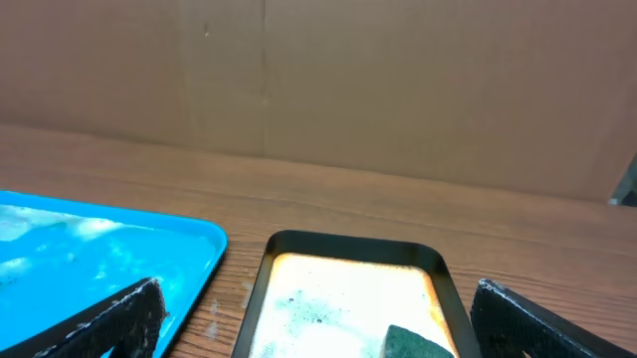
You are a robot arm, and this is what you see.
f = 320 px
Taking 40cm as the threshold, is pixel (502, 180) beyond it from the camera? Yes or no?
Yes.
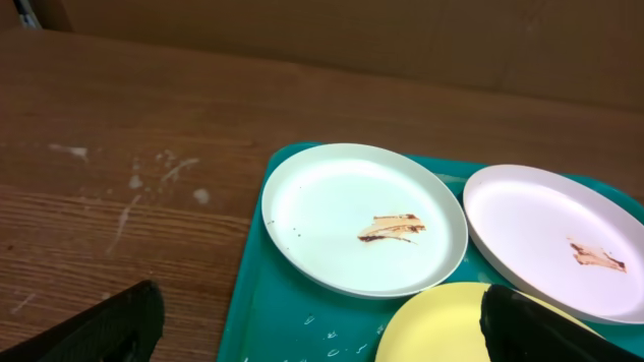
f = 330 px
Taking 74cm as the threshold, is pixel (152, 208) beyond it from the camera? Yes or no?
No.
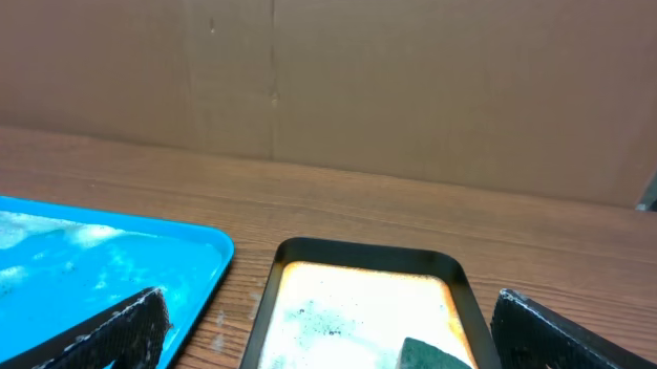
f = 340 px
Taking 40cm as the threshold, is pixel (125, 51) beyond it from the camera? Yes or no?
Yes.
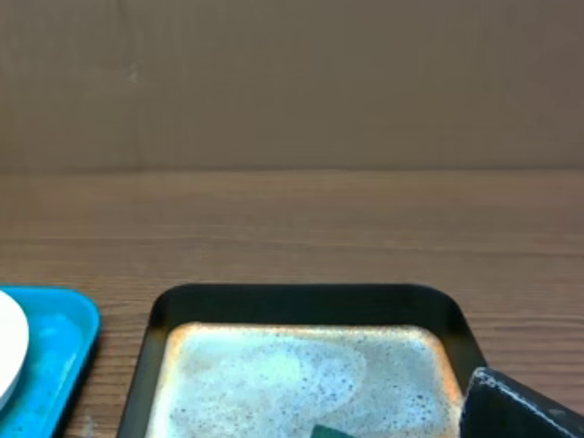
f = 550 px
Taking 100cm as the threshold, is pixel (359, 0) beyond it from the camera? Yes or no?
No.
